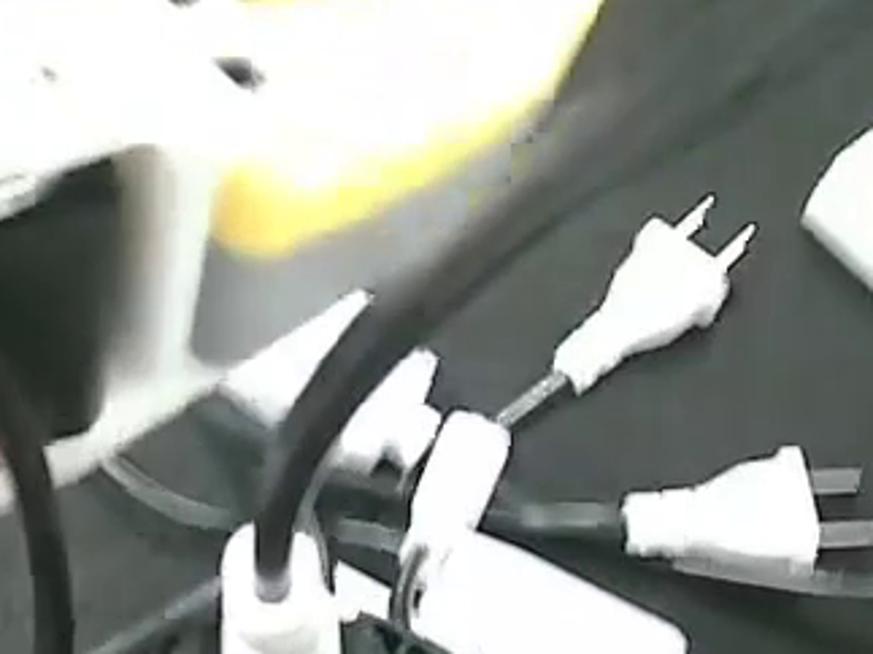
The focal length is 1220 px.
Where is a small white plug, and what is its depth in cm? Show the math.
Pixel: (666, 293)
Edges: (613, 273), (691, 327)
Size in the image = sqrt((691 - 613)^2 + (327 - 273)^2) = 95 px
Real size ≈ 2.2 cm
Distance = focal length * real size / size in the image = 1220 * 2.2 / 95 = 28.3 cm
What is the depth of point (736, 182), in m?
0.31
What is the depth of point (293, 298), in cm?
11.3
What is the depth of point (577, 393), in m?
0.28
